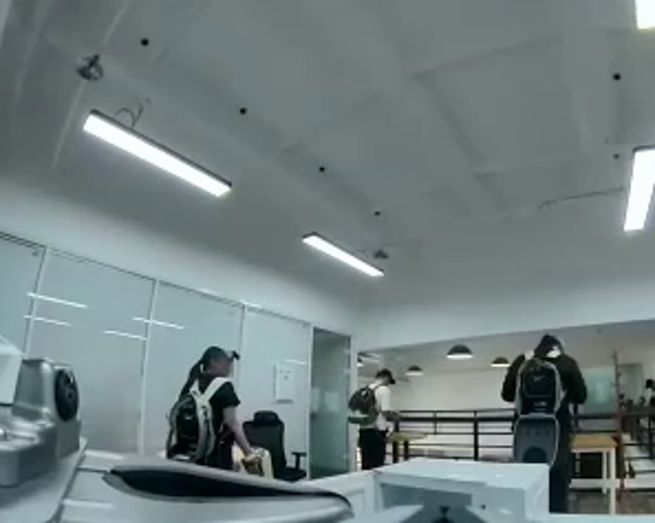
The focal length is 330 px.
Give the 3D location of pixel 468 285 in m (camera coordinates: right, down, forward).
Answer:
(2.008, 0.303, 4.531)

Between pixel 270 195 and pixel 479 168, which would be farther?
pixel 270 195

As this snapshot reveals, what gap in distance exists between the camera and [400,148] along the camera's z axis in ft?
11.256

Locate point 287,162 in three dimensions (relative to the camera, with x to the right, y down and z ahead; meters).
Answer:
(-0.446, -1.065, 3.794)

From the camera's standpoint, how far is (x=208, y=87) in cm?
303.8

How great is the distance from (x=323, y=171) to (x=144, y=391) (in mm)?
2923

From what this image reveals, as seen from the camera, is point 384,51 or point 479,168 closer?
point 384,51

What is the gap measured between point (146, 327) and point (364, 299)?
11.263 ft

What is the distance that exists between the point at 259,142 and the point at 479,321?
3.483 meters

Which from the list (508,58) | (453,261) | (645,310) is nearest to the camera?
(508,58)

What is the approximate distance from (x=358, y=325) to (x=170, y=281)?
3045 mm

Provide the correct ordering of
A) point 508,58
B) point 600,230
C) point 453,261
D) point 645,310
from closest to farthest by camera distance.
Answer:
point 508,58
point 645,310
point 600,230
point 453,261

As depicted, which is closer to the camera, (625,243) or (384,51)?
(384,51)

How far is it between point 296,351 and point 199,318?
1.437 meters

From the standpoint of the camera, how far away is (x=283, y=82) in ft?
9.605

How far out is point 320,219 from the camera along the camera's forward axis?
181.98 inches

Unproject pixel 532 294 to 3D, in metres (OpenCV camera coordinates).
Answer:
(2.679, 0.353, 3.843)

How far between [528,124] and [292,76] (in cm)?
210.7

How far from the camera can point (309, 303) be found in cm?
496.9

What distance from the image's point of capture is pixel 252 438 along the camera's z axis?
11.661 feet

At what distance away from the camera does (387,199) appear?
4.222m

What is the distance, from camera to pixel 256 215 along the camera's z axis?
456.9 centimetres

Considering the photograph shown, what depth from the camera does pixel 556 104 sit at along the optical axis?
7.917 ft
